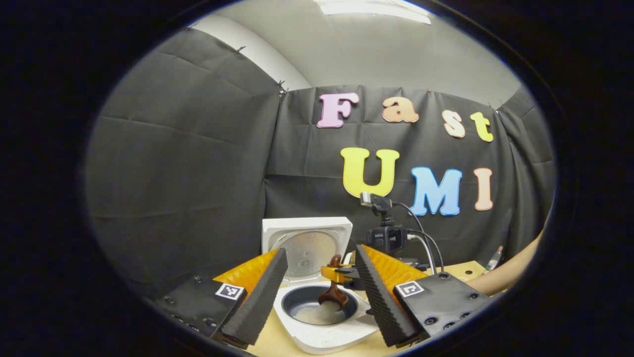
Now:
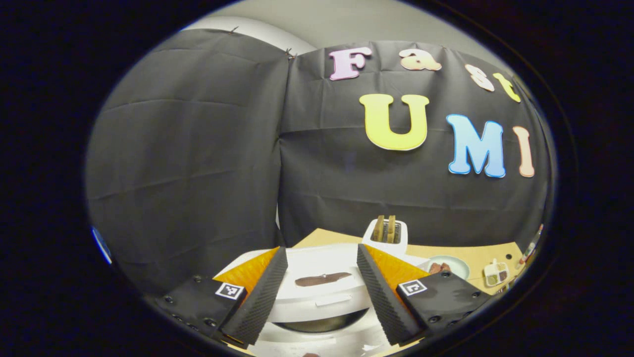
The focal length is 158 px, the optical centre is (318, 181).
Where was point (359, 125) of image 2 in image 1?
[338, 176]
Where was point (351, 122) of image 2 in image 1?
[331, 173]
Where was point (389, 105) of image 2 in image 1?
[365, 159]
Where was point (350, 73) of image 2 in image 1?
[336, 121]
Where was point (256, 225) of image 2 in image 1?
[241, 256]
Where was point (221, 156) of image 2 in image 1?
[214, 193]
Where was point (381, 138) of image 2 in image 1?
[355, 189]
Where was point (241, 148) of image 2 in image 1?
[232, 187]
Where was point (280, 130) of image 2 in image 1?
[266, 171]
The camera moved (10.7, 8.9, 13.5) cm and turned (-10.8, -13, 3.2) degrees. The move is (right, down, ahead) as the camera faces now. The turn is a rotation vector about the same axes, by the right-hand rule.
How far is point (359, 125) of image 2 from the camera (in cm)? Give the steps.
Match in image 1: (338, 176)
Lens distortion: too large to triangulate
Estimated depth: about 70.4 cm
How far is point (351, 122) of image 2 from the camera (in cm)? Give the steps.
Match in image 1: (331, 173)
Lens distortion: too large to triangulate
Estimated depth: about 72.3 cm
